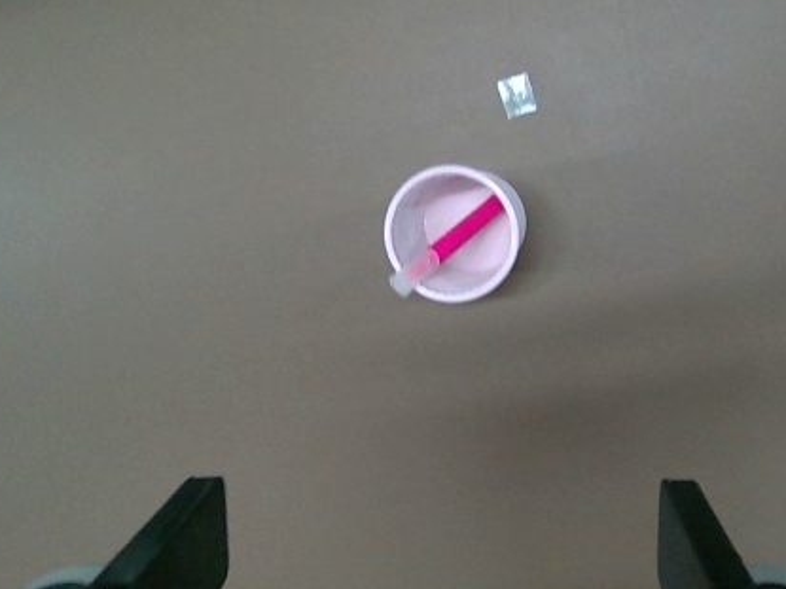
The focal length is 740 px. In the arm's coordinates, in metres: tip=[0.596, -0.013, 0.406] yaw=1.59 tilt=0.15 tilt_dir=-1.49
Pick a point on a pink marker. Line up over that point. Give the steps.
Pink marker: pixel (446, 247)
Spot straight below the gripper: (558, 245)
Offset right in the picture ≈ -0.072 m
Offset up in the picture ≈ 0.009 m
Picture right, in the arm's axes = (cos(yaw), sin(yaw)) = (cos(1.59), sin(1.59)) = (-0.019, 1.000)
Picture up, in the arm's axes = (-sin(yaw), cos(yaw)) = (-1.000, -0.019)
Move = offset right × picture right + offset up × picture up = -0.072 × (-0.019, 1.000) + 0.009 × (-1.000, -0.019) = (-0.008, -0.072) m
Target = tip + move = (0.596, -0.013) + (-0.008, -0.072) = (0.588, -0.085) m
Distance to move = √((-0.008)² + (-0.072)²) = 0.072 m
Lined up already (within 0.02 m)? 0.072 ≥ 0.02, so no
